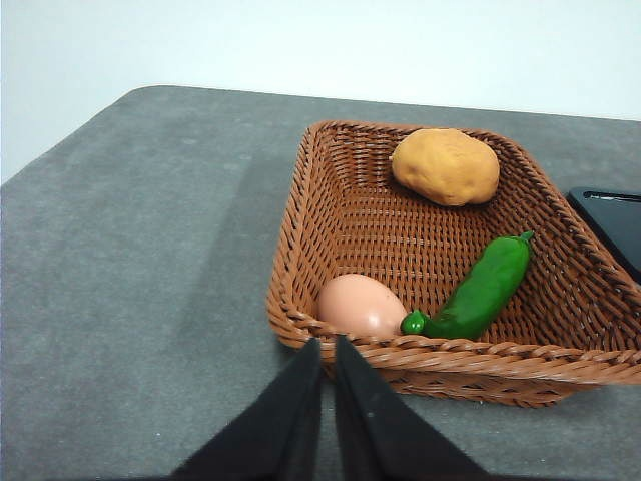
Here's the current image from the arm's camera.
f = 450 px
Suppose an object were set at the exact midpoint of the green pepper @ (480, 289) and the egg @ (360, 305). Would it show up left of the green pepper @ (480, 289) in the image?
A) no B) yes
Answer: B
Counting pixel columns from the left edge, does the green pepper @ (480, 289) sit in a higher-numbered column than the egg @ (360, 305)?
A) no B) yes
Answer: B
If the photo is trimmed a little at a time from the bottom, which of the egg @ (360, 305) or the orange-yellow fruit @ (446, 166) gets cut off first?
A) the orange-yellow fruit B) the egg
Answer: B
